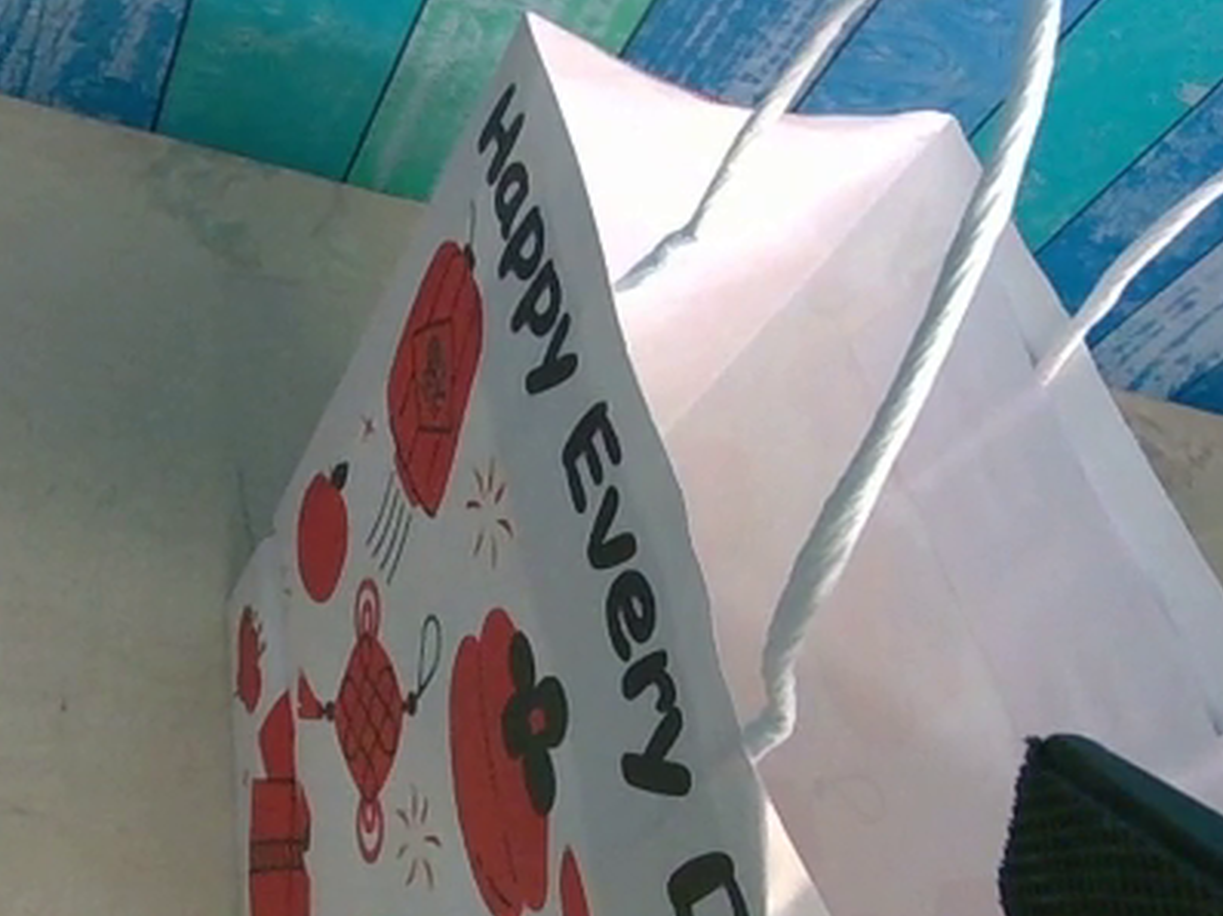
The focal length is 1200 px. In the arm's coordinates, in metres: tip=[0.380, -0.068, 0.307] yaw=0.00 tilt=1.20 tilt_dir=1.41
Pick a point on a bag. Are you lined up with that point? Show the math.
Bag: at (490, 849)
Spot straight below the gripper: below the picture
Gap right in the picture ≈ 0.052 m
Gap up in the picture ≈ 0.038 m
Picture right, in the arm's axes = (cos(yaw), sin(yaw)) = (cos(0.00), sin(0.00)) = (1.000, 0.000)
Picture up, in the arm's axes = (-sin(yaw), cos(yaw)) = (0.000, 1.000)
Move = gap right × picture right + gap up × picture up = 0.052 × (1.000, 0.000) + 0.038 × (0.000, 1.000) = (0.052, 0.038) m
Target = tip + move = (0.380, -0.068) + (0.052, 0.038) = (0.432, -0.030) m
Distance to move = √(0.052² + 0.038²) = 0.064 m
Lined up (within 0.02 m)? 0.064 ≥ 0.02, so no
